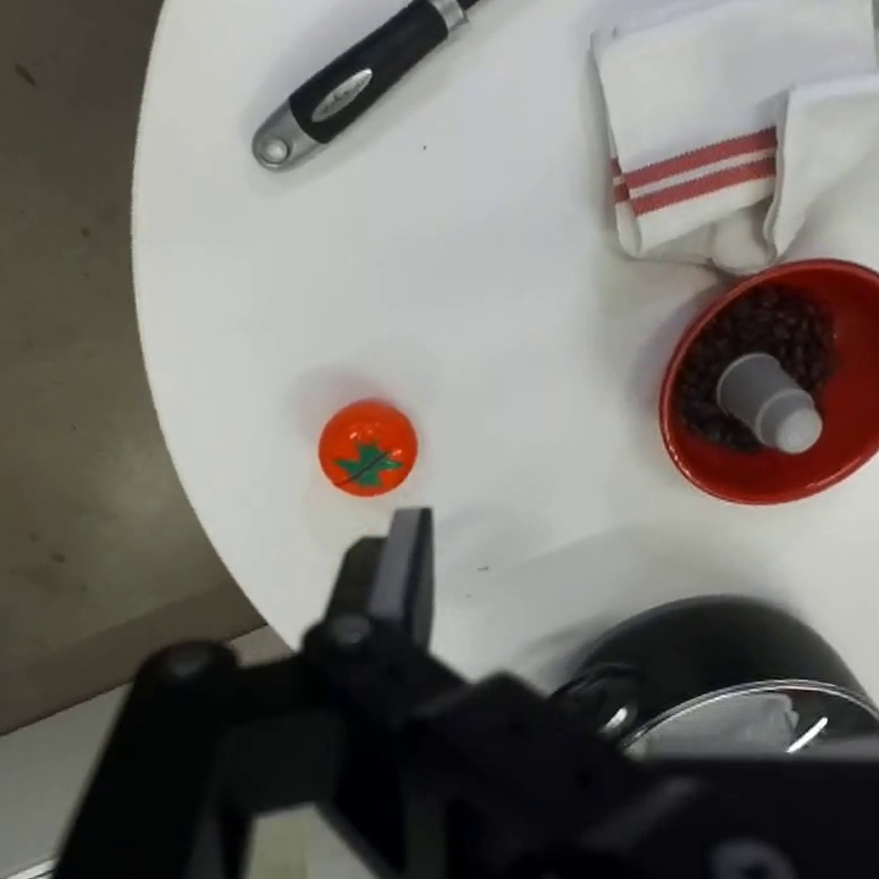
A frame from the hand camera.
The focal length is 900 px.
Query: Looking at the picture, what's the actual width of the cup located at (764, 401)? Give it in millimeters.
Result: Something like 40 millimeters.
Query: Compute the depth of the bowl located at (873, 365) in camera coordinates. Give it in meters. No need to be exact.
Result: 0.57 meters, roughly.
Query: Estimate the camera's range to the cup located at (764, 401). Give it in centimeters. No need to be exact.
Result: 54 centimeters from the camera.
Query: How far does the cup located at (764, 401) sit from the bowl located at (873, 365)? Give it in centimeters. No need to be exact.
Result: The distance is about 9 centimeters.
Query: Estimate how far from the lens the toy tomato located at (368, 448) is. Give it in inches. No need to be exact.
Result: It's roughly 21 inches from the lens.
